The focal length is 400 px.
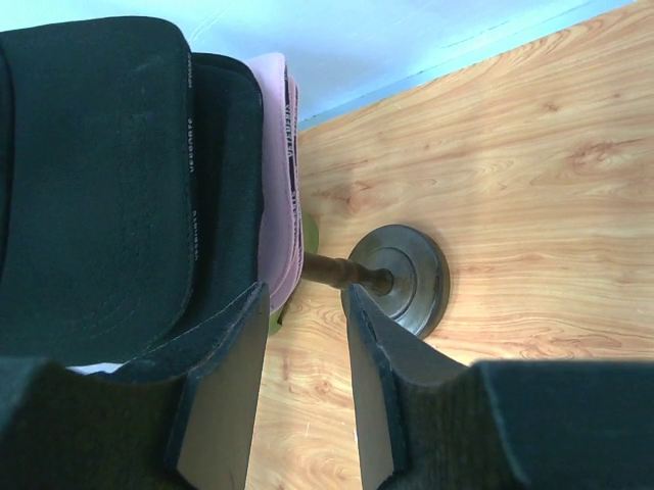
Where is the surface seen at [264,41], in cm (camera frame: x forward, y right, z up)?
(54.6, -8.3, 27.8)

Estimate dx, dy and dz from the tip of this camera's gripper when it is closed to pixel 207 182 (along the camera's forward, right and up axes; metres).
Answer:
(0.007, -0.039, 0.043)

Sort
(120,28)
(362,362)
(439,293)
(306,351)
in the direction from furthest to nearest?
(306,351)
(439,293)
(120,28)
(362,362)

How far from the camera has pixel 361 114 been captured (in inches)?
24.62

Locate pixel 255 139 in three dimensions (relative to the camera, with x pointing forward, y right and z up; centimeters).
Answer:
(15.7, -2.7, 4.1)

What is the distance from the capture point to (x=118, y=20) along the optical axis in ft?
0.607

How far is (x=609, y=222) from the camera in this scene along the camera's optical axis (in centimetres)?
35.7

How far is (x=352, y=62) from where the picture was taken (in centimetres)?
57.2

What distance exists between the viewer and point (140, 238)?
0.152 m

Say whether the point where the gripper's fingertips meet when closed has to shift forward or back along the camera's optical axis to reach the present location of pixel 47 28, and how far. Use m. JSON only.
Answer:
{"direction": "forward", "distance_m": 0.040}

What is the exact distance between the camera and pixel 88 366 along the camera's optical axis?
17.7cm

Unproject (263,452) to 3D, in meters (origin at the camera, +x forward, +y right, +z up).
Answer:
(0.628, -0.097, -0.335)

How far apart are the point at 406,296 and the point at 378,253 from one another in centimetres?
7.2

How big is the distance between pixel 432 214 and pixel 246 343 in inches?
16.57

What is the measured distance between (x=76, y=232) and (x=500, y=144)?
0.431 m

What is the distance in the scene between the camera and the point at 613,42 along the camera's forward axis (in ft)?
1.263

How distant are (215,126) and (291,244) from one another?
60 millimetres

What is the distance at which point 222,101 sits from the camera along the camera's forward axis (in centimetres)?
16.4

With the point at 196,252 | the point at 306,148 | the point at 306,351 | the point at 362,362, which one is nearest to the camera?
the point at 362,362

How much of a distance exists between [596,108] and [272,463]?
0.626m

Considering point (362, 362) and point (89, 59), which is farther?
point (89, 59)

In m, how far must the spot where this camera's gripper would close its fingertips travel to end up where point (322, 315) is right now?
0.456

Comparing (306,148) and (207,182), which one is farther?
(306,148)

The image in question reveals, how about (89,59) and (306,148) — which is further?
(306,148)

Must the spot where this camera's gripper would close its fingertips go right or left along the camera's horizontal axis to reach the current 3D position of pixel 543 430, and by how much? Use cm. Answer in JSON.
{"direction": "right", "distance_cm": 2.4}

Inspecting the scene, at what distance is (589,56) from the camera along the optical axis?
39.8 cm

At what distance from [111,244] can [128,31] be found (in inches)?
3.83
